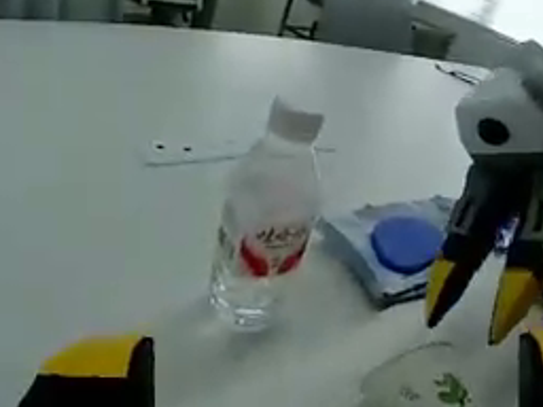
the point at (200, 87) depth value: 28.8 in
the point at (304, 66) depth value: 39.8 in
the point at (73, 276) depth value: 12.9 in
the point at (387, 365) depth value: 10.4 in
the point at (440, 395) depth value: 9.4 in
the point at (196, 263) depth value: 15.0 in
